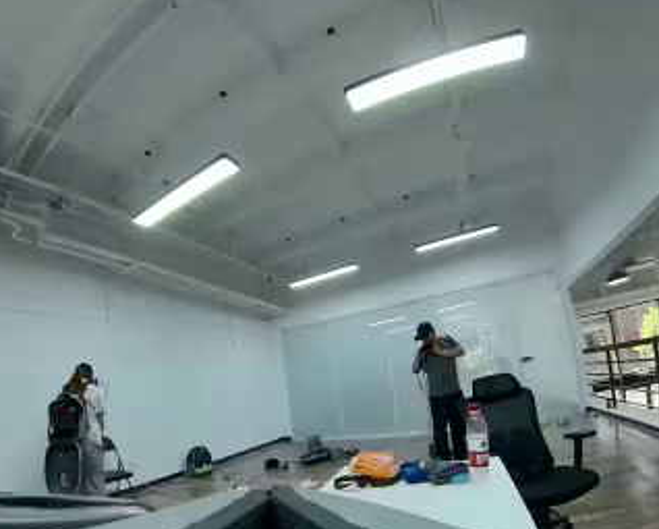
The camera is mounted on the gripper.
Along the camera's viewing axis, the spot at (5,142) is 197 centimeters out.
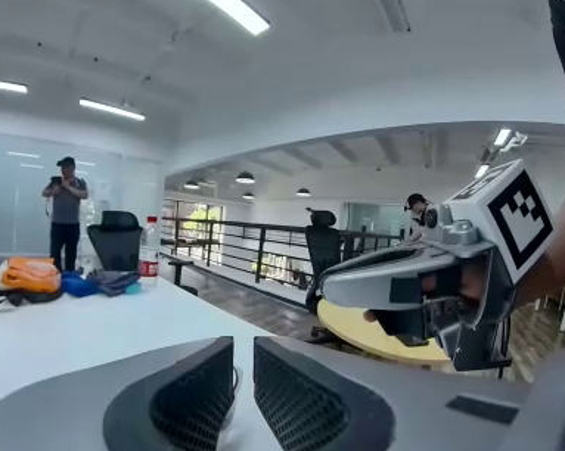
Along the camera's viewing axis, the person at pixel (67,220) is 208 centimeters out.
